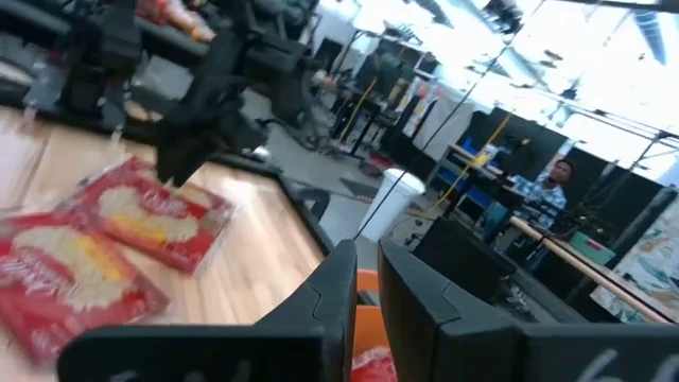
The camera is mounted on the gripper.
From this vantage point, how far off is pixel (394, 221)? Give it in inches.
111.1 in.
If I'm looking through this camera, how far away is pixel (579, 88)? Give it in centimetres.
398.0 cm.
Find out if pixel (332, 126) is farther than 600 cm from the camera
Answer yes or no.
No.
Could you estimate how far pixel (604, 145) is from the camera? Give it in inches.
146.6 in.
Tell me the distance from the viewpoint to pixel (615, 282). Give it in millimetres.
2099 mm.
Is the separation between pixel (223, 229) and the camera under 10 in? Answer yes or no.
No.
